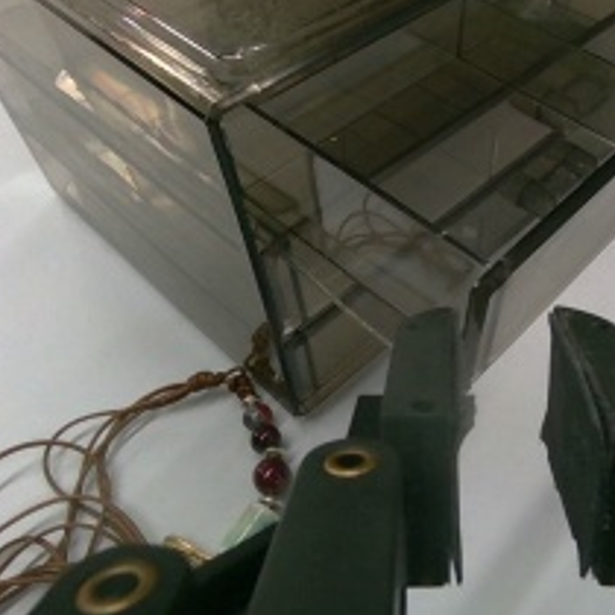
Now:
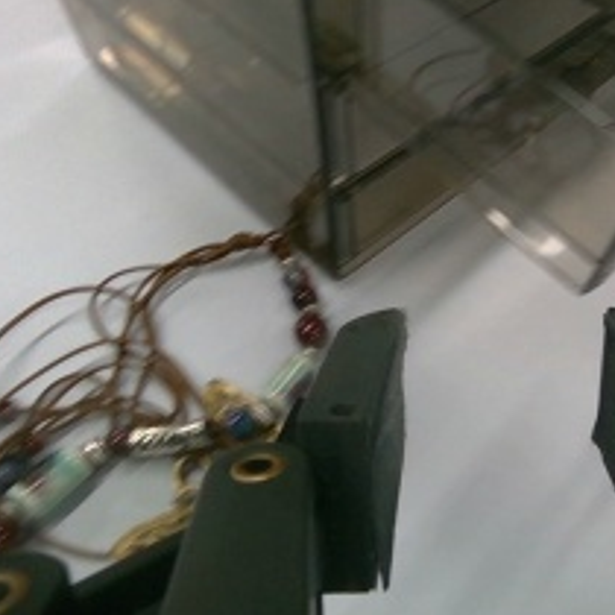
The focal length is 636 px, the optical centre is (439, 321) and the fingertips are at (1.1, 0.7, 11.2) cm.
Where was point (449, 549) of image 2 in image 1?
out of view
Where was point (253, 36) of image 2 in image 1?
[193, 205]
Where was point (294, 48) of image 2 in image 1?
[228, 220]
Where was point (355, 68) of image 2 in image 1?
[296, 228]
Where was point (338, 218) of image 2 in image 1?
[293, 361]
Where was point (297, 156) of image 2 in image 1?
[246, 308]
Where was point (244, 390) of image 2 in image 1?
[202, 546]
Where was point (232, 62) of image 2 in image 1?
[178, 221]
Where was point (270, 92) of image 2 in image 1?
[215, 250]
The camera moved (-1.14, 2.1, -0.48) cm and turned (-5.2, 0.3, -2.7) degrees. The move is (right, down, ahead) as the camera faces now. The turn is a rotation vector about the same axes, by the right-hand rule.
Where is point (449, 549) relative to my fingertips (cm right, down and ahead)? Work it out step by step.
Same point in image 1: out of view, so can't triangulate
Estimated depth ≈ 15.4 cm
Right of the camera = (x − centre x) × depth ÷ focal length = (449 − 439) × 15.4 ÷ 636 = 0.2 cm
Down from the camera = (y − centre y) × depth ÷ focal length = (549 − 321) × 15.4 ÷ 636 = 5.5 cm
From the fingertips = (right, down, depth) − fingertips = (0.2, 5.5, 15.4) − (1.1, 0.7, 11.2) = (-0.9, 4.8, 4.2) cm
Would the fingertips close on that exact spot? no
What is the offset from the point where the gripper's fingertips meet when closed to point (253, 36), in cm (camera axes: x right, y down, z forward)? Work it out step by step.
Same point in image 1: (193, 205)
Lens distortion: small
Without the rotation = (193, 205) rotated by (5.2, -0.3, 2.7) degrees = (191, 132)
Parallax in y = 132 − 36 = 96 px
Pixels from centre = 132 − 321 = -189 px
Depth = (focal length × move down − pixels from centre × move ahead) ÷ parallax = (636 × 2.1 − (-189) × (-0.48)) ÷ 96 = (1335.6 − 90.72) ÷ 96 = 1244.88 ÷ 96 = 13.0 cm
Right of the camera = (x − centre x) × depth ÷ focal length = (253 − 439) × 13.0 ÷ 636 = -3.8 cm
Down from the camera = (y − centre y) × depth ÷ focal length = (36 − 321) × 13.0 ÷ 636 = -5.8 cm
From the fingertips = (right, down, depth) − fingertips = (-3.8, -5.8, 13.0) − (1.1, 0.7, 11.2) = (-4.9, -6.5, 1.8) cm
Would the fingertips close on that exact spot? no
